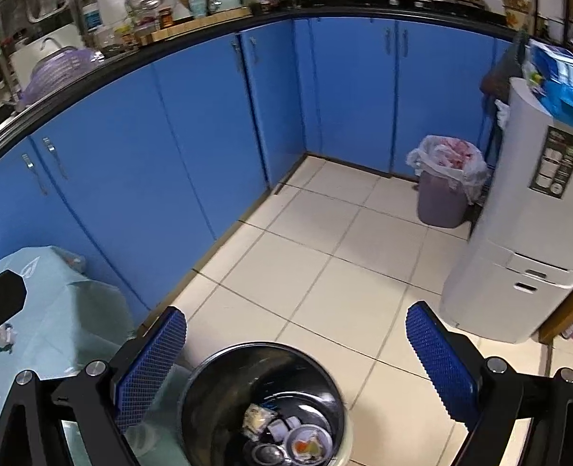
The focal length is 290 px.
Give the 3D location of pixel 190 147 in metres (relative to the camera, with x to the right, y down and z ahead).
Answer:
(-0.305, -0.268, 0.856)

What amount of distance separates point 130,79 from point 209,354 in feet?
2.704

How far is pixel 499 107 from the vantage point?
0.650 metres

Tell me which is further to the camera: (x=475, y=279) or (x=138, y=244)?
(x=138, y=244)

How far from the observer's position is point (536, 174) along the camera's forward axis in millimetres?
370

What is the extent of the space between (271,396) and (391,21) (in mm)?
1213

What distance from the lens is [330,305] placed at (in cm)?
91.9

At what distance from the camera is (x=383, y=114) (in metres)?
1.123

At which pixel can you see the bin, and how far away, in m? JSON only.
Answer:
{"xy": [265, 420], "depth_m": 0.466}

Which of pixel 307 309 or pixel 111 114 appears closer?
pixel 111 114

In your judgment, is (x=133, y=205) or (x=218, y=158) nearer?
(x=133, y=205)

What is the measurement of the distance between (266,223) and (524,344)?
1110 mm

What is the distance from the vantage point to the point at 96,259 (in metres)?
0.682

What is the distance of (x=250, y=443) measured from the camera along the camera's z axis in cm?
44.6

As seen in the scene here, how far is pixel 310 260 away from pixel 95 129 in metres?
0.821

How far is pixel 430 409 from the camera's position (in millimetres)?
624

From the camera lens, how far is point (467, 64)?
0.775m

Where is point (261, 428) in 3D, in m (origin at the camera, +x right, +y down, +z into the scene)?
(-0.050, 0.363, 0.454)
